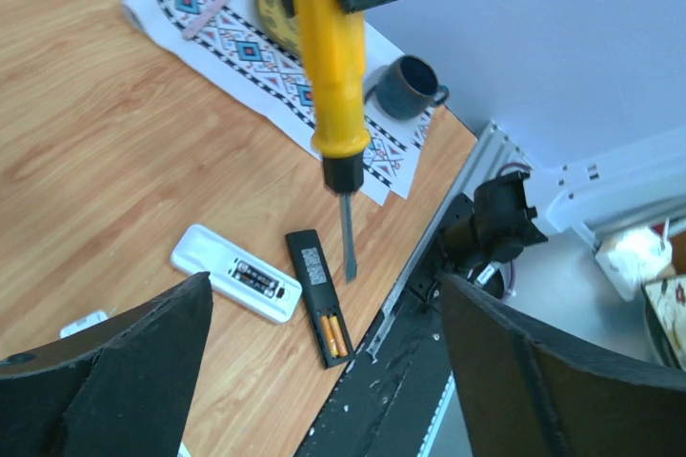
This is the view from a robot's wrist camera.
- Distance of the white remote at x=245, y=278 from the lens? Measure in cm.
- 40.7 centimetres
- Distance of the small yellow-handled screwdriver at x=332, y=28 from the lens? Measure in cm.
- 10.4 centimetres
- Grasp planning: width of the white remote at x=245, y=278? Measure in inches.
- 1.8 inches
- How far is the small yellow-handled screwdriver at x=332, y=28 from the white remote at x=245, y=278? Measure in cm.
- 32.9 centimetres
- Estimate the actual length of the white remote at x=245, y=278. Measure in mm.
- 131 millimetres
